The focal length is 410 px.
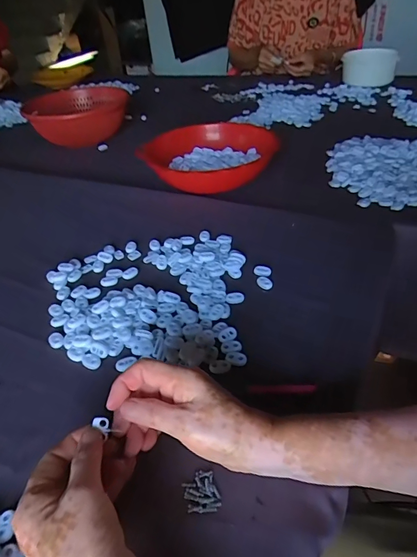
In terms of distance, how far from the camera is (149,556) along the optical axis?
0.291 meters

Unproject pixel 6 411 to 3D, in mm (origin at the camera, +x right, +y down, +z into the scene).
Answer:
(-197, 129, 401)

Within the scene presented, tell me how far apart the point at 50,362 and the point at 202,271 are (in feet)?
0.702

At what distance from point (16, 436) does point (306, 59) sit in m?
1.367

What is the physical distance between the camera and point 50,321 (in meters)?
0.494

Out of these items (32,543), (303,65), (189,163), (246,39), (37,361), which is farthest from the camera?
(246,39)

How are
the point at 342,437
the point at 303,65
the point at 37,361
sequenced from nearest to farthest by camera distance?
the point at 342,437
the point at 37,361
the point at 303,65

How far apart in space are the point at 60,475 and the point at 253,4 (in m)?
1.492

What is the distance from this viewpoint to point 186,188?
28.16 inches

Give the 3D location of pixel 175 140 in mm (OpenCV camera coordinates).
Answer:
(-68, -282, 842)

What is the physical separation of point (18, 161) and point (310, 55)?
966mm

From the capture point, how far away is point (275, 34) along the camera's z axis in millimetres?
1378

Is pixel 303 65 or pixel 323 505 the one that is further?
pixel 303 65

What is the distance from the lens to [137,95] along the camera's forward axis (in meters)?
1.417

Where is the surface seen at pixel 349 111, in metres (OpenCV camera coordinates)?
(0.374, -0.444, 1.093)

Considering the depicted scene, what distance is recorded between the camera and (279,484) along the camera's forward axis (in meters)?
0.323

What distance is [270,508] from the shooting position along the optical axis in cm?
31.5

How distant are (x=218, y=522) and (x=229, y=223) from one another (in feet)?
1.426

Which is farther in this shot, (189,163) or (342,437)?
(189,163)

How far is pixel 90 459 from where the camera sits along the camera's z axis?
11.14 inches

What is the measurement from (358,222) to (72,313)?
449 mm

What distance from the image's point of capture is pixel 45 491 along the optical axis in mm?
270

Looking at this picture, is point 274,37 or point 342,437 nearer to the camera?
point 342,437
